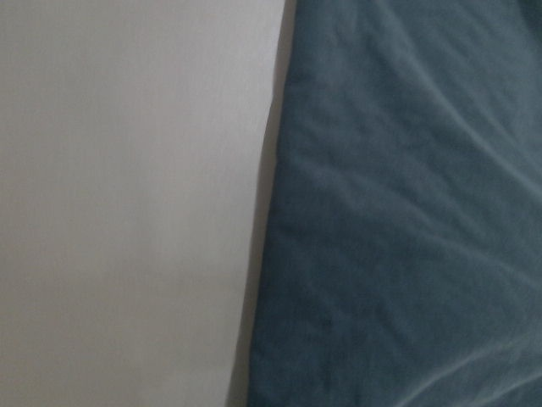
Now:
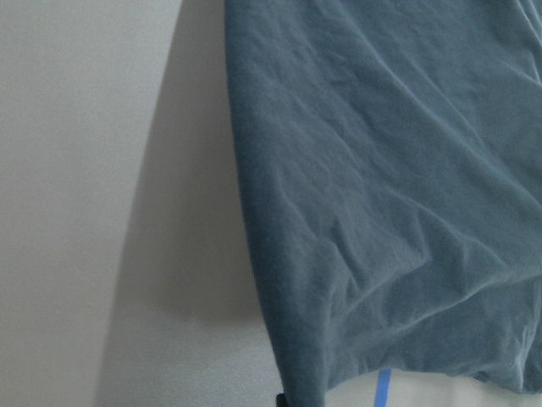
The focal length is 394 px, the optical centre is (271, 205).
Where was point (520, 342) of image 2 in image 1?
out of view
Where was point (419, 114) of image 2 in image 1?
[500, 171]
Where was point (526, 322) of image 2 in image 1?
out of view
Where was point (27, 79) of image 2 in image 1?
[120, 161]
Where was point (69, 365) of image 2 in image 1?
out of view
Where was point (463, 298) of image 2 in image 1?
out of view
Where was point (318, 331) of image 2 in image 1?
out of view
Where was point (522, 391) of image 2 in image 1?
out of view
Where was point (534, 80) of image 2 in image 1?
out of view
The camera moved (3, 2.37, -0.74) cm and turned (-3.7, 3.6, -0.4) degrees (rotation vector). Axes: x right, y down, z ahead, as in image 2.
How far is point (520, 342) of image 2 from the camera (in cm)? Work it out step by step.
In image 1: out of view, so can't triangulate
Estimated depth ≈ 29.8 cm
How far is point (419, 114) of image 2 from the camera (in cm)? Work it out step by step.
In image 1: (500, 171)
Lens distortion: small
Corrected for the turn = (500, 171) rotated by (3.7, -3.6, 0.4) degrees = (470, 148)
Parallax in x = 470 − 419 = 51 px
Pixels from centre = 470 − 271 = 199 px
Depth = (focal length × move right − pixels from centre × move ahead) / parallax = (394 × 3 − 199 × (-0.74)) / 51 = (1182 − (-147.26)) / 51 = 1329.26 / 51 = 26.1 cm
